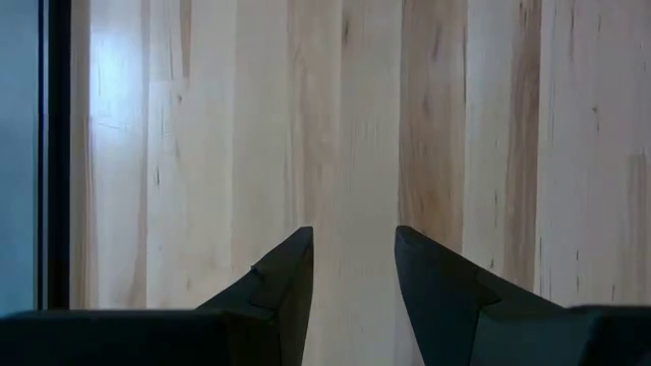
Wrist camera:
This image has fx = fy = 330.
What's the depth to point <292, 174>?
26.4cm

Find the depth of point <297, 236>.
9.7cm

Now find how far point <297, 236> is from point <292, 174>.
17.1cm

How much more remote from the camera is point <162, 221> than point <571, 224>?
9.1cm

Please estimate how far point <162, 221> lies from point <571, 224>.
32.2cm

the depth at point <516, 94>?
21.8cm

